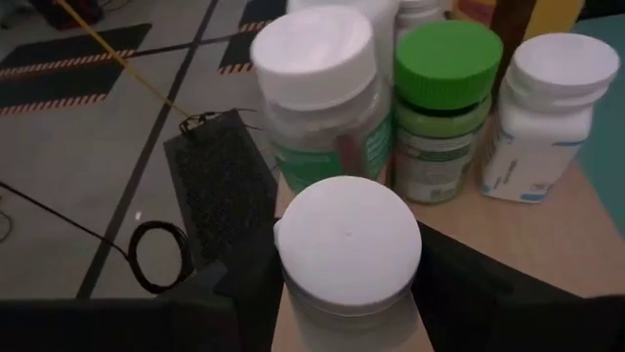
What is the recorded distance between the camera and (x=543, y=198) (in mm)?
183

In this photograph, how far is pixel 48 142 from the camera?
6.515ft

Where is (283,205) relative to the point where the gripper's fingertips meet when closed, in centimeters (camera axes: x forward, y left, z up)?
(10.9, 3.2, 0.1)

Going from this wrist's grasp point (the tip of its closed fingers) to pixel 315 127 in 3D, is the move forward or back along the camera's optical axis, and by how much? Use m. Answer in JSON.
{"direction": "forward", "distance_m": 0.020}

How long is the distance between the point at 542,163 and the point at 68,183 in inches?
84.88

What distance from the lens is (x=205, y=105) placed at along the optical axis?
1.933m

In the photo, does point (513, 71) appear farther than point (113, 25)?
No

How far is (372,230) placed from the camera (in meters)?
0.084

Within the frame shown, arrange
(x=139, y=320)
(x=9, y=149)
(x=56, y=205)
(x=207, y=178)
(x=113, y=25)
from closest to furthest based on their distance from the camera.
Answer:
(x=139, y=320) → (x=207, y=178) → (x=56, y=205) → (x=9, y=149) → (x=113, y=25)

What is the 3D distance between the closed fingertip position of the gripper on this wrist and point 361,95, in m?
0.056

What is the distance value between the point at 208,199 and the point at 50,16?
3.556 metres

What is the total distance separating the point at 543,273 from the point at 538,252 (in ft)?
0.037

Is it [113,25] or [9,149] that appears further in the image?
[113,25]

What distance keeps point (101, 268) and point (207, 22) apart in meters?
2.050

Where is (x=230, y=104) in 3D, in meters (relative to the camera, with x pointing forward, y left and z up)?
(1.887, 0.504, 0.447)

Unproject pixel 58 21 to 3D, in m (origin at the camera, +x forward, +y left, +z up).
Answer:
(3.026, 2.486, 1.525)

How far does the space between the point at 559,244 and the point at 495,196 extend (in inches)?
1.57

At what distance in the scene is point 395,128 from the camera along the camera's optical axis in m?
0.161

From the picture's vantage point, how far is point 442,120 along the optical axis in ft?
0.470

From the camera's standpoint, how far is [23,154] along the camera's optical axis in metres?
1.964

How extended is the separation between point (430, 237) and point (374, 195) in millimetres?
19

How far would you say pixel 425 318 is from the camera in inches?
3.44

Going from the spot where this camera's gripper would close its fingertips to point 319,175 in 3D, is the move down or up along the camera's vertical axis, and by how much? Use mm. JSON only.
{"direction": "up", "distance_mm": 21}

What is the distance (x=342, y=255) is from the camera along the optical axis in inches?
3.21

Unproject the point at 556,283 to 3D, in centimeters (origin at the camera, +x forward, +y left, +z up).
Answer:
(16.0, -12.3, -5.3)

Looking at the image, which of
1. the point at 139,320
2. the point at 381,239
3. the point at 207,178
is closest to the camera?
the point at 139,320
